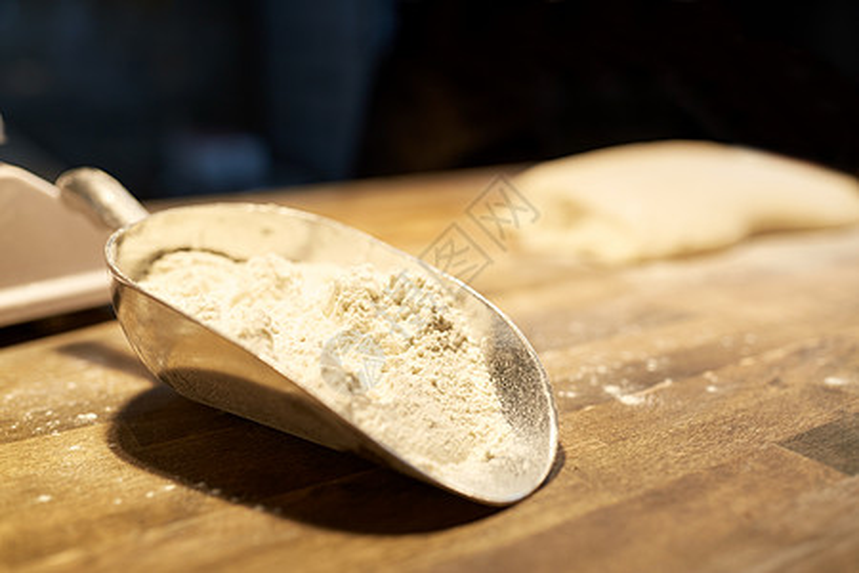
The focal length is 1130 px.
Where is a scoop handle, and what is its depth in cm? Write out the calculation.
Location: (100, 197)
Endpoints: (60, 176), (142, 218)
Apparent size = sqrt((142 - 60)**2 + (218 - 176)**2) = 92 px
Physical size ~ 4.1 cm
Depth = focal length * physical size / apparent size = 1130 * 4.1 / 92 = 50.4 cm
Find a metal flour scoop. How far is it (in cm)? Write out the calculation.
Location: (260, 379)
Endpoints: (58, 184), (554, 451)
Apparent size = sqrt((554 - 58)**2 + (451 - 184)**2) = 563 px
Physical size ~ 21.0 cm
Depth = focal length * physical size / apparent size = 1130 * 21.0 / 563 = 42.1 cm
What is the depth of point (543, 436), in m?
0.408
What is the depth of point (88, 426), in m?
0.447
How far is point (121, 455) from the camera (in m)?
0.423
